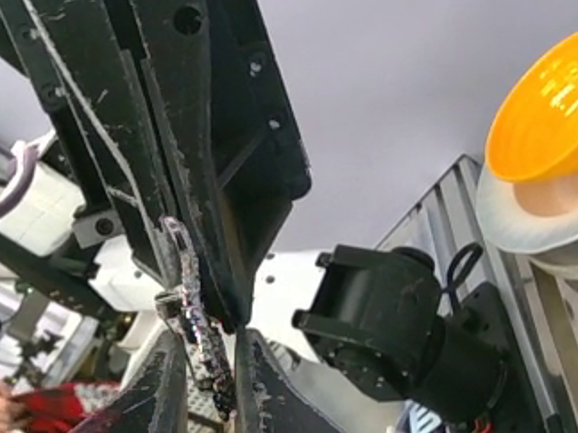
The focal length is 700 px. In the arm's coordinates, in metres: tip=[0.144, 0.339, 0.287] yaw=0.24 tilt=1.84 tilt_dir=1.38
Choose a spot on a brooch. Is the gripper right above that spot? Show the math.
Brooch: at (194, 297)
Where the gripper would land: (216, 340)
Gap right in the image ≈ 0.004 m
Gap up in the image ≈ 0.004 m
Image right, in the arm's axes = (cos(yaw), sin(yaw)) = (cos(0.24), sin(0.24)) = (0.971, 0.238)
Image up, in the arm's axes = (-sin(yaw), cos(yaw)) = (-0.238, 0.971)
Move = gap right * image right + gap up * image up = 0.004 * (0.971, 0.238) + 0.004 * (-0.238, 0.971) = (0.003, 0.005) m
New position = tip + move = (0.144, 0.339) + (0.003, 0.005) = (0.147, 0.344) m
Distance to move = sqrt(0.003^2 + 0.005^2) = 0.006 m
Lined up (within 0.02 m)? 0.006 < 0.02, so yes
